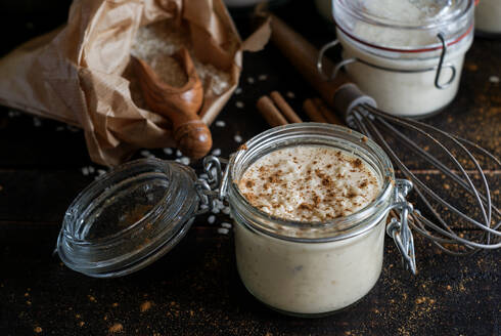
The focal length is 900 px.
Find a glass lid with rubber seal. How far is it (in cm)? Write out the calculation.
Position in the image: (130, 217)
Edge pixels: (62, 258), (195, 178)
Span in pixels = √((195 - 62)² + (258 - 178)²) = 155 px
Physical span ≈ 9.2 cm
Depth = focal length × physical span / span in pixels = 900 × 9.2 / 155 = 53.4 cm
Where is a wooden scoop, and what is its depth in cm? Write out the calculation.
Position in the image: (177, 105)
Edge pixels: (133, 56), (205, 155)
Span in pixels = √((205 - 133)² + (155 - 56)²) = 122 px
Physical span ≈ 8.3 cm
Depth = focal length × physical span / span in pixels = 900 × 8.3 / 122 = 61.2 cm
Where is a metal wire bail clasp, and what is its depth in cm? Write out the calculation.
Position in the image: (403, 225)
Edge pixels: (399, 179), (406, 268)
Span in pixels = √((406 - 399)² + (268 - 179)²) = 89 px
Physical span ≈ 4.8 cm
Depth = focal length × physical span / span in pixels = 900 × 4.8 / 89 = 48.5 cm
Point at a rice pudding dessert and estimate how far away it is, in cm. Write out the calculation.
Position in the image: (315, 205)
Edge pixels: (307, 313), (311, 145)
Span in pixels = √((311 - 307)² + (313 - 145)²) = 168 px
Physical span ≈ 9.3 cm
Depth = focal length × physical span / span in pixels = 900 × 9.3 / 168 = 49.8 cm
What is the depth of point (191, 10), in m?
0.665
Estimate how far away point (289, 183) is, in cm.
50.5
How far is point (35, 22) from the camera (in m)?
0.787
